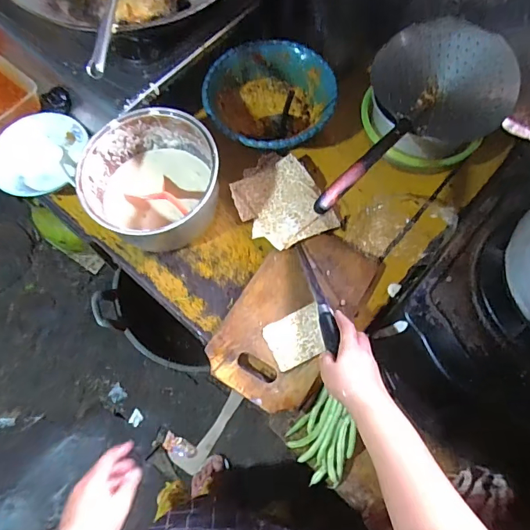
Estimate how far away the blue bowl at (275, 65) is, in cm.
75.8
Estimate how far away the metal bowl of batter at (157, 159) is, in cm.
68.3
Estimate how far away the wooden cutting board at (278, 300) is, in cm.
64.5
